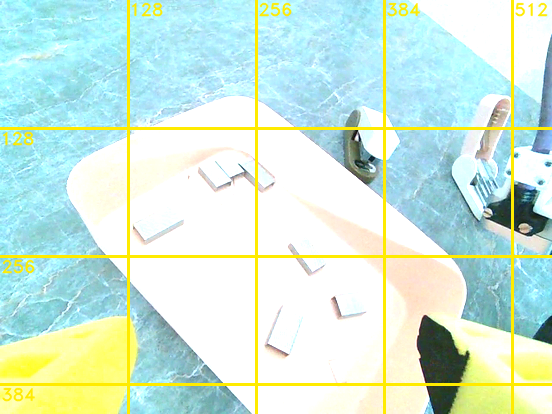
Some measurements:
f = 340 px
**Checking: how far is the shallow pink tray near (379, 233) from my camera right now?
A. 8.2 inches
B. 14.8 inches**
A. 8.2 inches

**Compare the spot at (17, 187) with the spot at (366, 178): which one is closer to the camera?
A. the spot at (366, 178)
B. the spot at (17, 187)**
B. the spot at (17, 187)

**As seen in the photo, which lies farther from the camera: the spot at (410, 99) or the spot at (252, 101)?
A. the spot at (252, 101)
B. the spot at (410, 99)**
B. the spot at (410, 99)

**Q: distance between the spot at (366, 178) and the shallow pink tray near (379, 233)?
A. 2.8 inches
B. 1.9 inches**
A. 2.8 inches

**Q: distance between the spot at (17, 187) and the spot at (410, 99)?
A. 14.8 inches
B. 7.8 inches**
A. 14.8 inches

